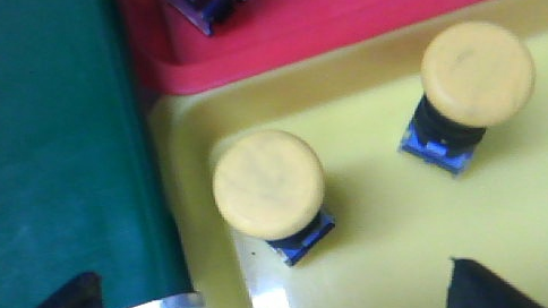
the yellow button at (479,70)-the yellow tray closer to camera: The yellow button
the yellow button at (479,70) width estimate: 3.7 centimetres
